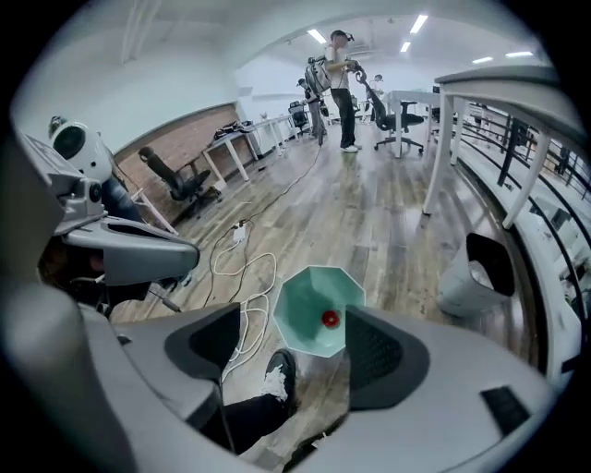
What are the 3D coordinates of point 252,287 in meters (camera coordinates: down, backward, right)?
(0.284, -0.714, -0.222)

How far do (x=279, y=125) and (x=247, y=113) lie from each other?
0.997m

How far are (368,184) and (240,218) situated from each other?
116.8cm

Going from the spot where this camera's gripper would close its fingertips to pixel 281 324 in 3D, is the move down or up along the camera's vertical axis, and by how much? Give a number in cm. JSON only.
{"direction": "down", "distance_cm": 17.4}

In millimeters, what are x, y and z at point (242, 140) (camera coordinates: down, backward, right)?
(-1922, -2436, -1041)

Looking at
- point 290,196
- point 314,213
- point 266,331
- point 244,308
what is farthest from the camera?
point 290,196

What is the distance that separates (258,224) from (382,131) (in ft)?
10.094

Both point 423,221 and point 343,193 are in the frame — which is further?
point 343,193

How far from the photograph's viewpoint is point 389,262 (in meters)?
0.579

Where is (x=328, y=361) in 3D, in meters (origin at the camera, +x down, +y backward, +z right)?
(0.467, -0.405, 0.128)

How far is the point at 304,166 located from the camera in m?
1.688

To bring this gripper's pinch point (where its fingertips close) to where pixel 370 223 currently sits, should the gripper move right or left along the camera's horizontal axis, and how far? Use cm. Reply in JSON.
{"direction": "right", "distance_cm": 46.6}

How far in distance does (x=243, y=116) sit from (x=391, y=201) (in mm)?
3082

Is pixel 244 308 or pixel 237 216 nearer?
pixel 244 308

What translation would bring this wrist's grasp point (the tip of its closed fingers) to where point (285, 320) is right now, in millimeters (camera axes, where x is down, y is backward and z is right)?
(188, -255, -15)

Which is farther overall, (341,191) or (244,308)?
(341,191)

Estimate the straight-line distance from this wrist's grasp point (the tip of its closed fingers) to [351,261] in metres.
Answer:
0.620

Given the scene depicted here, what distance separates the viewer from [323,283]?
0.411 meters

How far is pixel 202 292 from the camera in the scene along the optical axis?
2.574 feet

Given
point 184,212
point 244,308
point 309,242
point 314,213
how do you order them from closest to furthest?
point 244,308 < point 309,242 < point 314,213 < point 184,212

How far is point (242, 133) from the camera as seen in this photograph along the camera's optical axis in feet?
5.600

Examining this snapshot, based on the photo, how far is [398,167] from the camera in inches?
43.31

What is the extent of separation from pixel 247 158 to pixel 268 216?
223.7 cm

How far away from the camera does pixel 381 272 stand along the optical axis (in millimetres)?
561

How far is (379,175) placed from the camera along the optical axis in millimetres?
1089

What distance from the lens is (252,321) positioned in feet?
1.911

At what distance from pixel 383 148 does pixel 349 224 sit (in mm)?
1576
